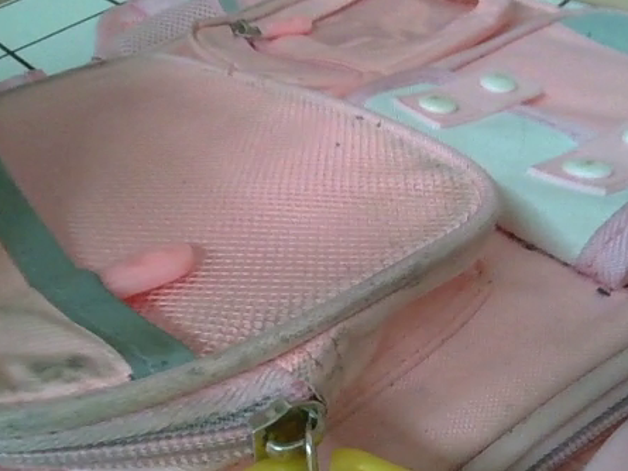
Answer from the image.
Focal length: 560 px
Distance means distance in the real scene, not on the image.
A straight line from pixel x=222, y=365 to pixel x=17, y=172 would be 3.8 in long.
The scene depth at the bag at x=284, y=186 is 5.4 in.
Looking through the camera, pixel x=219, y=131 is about 6.5 in away.
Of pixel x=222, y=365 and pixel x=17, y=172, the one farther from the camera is pixel x=17, y=172.
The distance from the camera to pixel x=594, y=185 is 6.2 in.
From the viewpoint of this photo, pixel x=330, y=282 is 4.2 in away.
